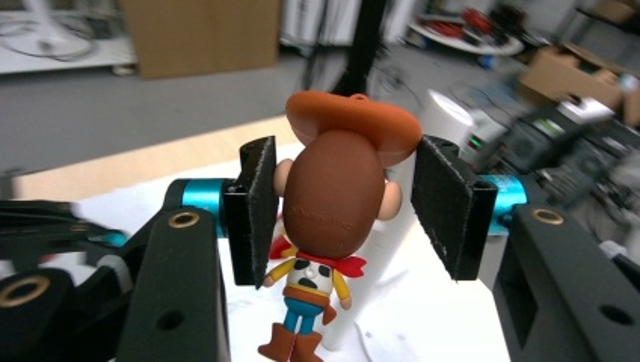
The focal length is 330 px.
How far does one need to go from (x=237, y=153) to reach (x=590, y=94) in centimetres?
213.8

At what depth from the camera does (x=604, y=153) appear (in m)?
1.189

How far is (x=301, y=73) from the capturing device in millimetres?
1941

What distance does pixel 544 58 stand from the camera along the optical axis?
1.920 meters

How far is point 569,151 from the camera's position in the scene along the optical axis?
1.323m

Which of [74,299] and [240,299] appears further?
[240,299]

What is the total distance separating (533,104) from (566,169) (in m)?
0.940

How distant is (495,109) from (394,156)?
2.166 metres

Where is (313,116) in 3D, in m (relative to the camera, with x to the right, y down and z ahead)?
(-0.002, -0.020, 0.103)

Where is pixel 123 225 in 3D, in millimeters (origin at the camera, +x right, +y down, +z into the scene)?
(-214, 49, 355)

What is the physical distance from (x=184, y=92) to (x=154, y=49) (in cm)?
23.8

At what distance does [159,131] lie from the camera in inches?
54.77

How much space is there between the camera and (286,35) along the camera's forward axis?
76.72 inches

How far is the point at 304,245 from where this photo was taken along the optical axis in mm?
94

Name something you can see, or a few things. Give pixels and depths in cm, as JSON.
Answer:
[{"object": "brown hat", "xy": [372, 118], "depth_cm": 9.8}]

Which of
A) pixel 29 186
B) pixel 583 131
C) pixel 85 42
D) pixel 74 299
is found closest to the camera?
pixel 74 299

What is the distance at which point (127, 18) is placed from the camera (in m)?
1.423

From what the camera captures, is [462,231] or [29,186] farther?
[29,186]
